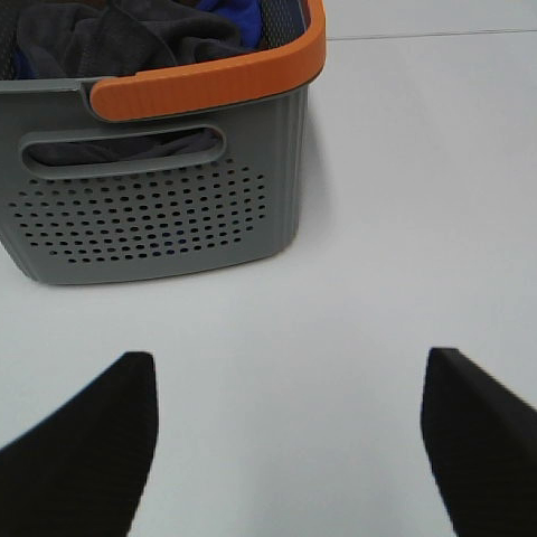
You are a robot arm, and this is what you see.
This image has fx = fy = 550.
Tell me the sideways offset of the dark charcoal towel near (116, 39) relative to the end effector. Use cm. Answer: Left 13.3 centimetres.
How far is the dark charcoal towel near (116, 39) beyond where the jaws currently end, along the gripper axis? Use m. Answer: 0.380 metres.
